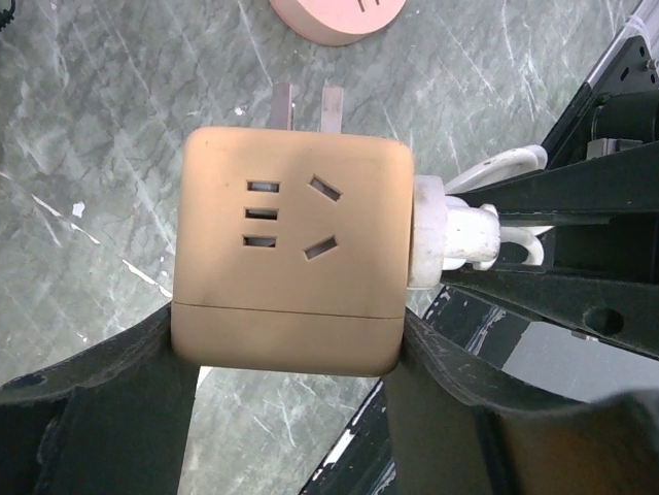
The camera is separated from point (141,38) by 245 mm.
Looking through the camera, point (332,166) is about 101 mm away.
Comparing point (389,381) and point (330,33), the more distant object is point (330,33).
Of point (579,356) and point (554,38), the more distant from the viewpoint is point (579,356).
